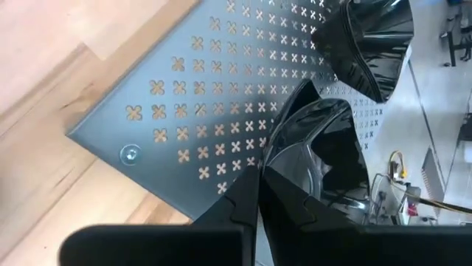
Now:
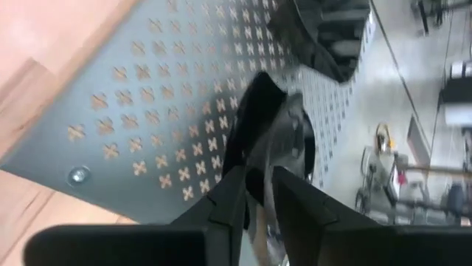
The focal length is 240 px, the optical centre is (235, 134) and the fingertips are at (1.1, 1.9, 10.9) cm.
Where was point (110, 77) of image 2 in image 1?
[170, 66]
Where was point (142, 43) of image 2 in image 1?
[201, 39]
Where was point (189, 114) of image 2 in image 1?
[233, 112]
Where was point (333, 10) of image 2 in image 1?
[375, 32]
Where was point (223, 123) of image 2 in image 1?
[262, 126]
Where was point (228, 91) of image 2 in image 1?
[270, 95]
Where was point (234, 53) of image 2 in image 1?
[280, 61]
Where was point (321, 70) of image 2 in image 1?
[358, 87]
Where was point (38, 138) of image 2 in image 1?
[102, 113]
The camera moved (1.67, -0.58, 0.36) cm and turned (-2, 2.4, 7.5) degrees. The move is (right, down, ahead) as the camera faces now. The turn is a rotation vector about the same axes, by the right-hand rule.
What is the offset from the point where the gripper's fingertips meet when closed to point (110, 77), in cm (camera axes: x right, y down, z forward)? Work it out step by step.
Same point in image 1: (170, 66)
Lens distortion: small
With the camera's turn undone = (170, 66) rotated by (2, -2.4, -7.5) degrees = (149, 66)
Shift in x = 149 − 110 = 39 px
Pixels from centre = 149 − 235 = -86 px
Depth = (focal length × move right − pixels from centre × move ahead) ÷ shift = (240 × 1.67 − (-86) × 0.36) ÷ 39 = (400.8 − (-30.96)) ÷ 39 = 431.76 ÷ 39 = 11.1 cm
Right of the camera = (x − centre x) × depth ÷ focal length = (110 − 235) × 11.1 ÷ 240 = -5.8 cm
Down from the camera = (y − centre y) × depth ÷ focal length = (77 − 134) × 11.1 ÷ 240 = -2.6 cm
Offset = (right, down, depth) − fingertips = (-5.8, -2.6, 11.1) − (1.1, 1.9, 10.9) = (-6.9, -4.5, 0.2) cm
Between the fingers? no
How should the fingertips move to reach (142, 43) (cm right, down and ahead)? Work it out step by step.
Same point in image 1: (201, 39)
Lens distortion: small
With the camera's turn undone = (201, 39) rotated by (2, -2.4, -7.5) degrees = (177, 34)
Shift in x = 177 − 142 = 35 px
Pixels from centre = 177 − 235 = -58 px
Depth = (focal length × move right − pixels from centre × move ahead) ÷ shift = (240 × 1.67 − (-58) × 0.36) ÷ 35 = (400.8 − (-20.88)) ÷ 35 = 421.68 ÷ 35 = 12.0 cm
Right of the camera = (x − centre x) × depth ÷ focal length = (142 − 235) × 12.0 ÷ 240 = -4.7 cm
Down from the camera = (y − centre y) × depth ÷ focal length = (43 − 134) × 12.0 ÷ 240 = -4.5 cm
Offset = (right, down, depth) − fingertips = (-4.7, -4.5, 12.0) − (1.1, 1.9, 10.9) = (-5.8, -6.4, 1.1) cm
Between the fingers? no
